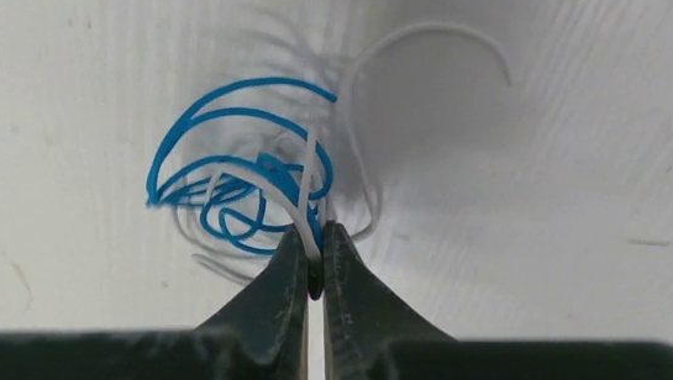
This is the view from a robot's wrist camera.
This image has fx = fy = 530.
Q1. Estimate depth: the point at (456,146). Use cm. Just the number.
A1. 13.7

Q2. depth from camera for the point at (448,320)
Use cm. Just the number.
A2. 17.7

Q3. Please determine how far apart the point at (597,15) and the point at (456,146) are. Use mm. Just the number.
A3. 43

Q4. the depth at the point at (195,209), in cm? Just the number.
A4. 17.0

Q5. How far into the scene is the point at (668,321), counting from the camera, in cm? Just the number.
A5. 15.6

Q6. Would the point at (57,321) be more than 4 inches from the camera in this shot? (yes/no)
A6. Yes

